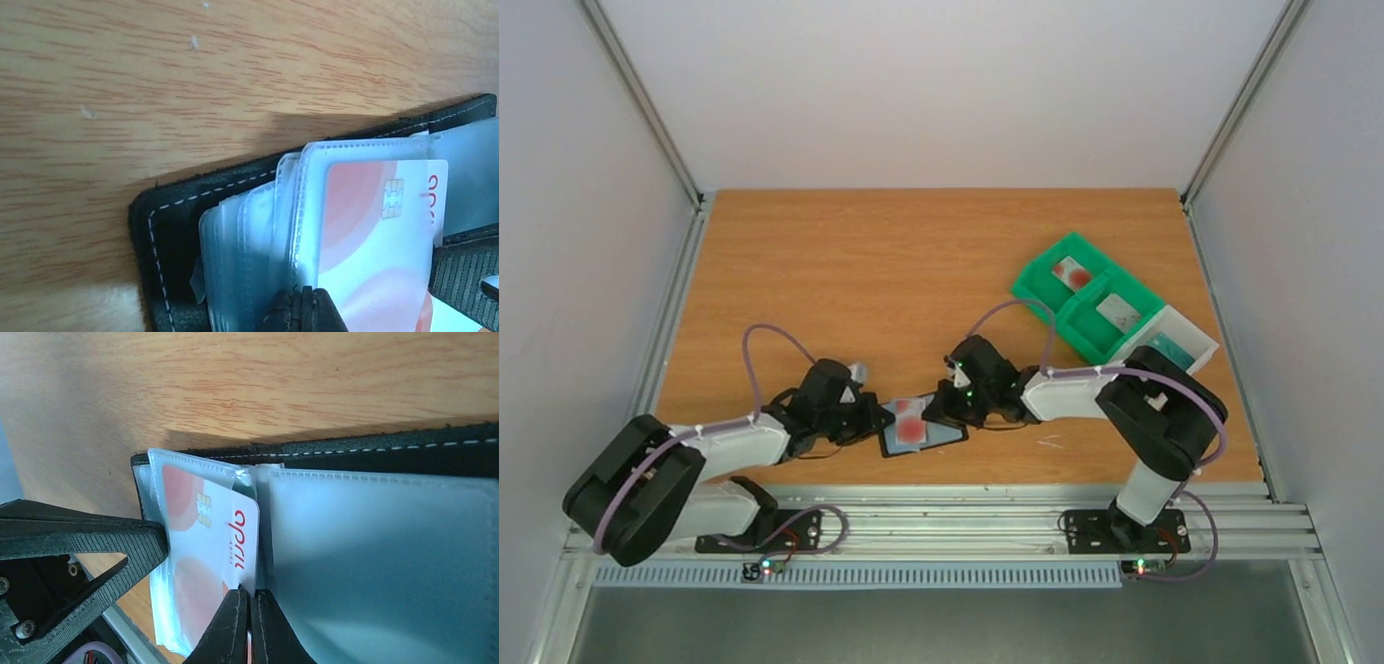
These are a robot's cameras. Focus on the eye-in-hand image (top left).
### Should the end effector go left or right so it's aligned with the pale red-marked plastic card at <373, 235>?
right

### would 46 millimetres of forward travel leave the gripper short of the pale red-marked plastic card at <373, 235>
no

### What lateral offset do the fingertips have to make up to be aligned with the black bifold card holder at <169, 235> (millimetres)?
left: 25 millimetres

